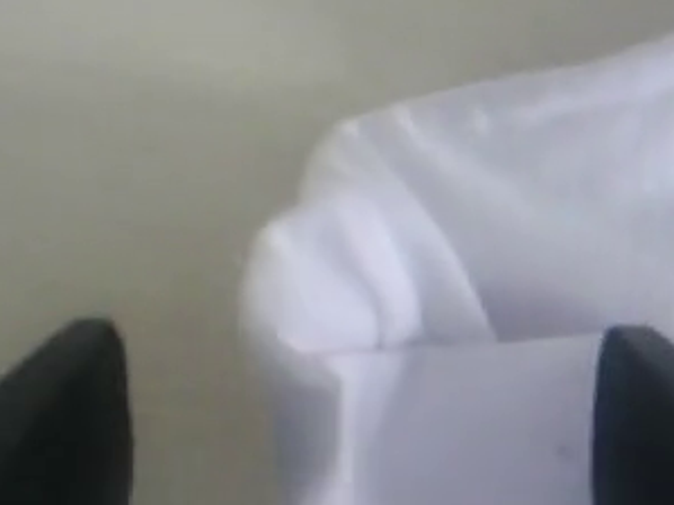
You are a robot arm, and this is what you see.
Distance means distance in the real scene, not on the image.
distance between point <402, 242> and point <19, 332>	5.6 centimetres
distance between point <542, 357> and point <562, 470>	1.6 centimetres
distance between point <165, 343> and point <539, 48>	7.6 centimetres
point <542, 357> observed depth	16.4 centimetres
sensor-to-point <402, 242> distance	16.6 centimetres
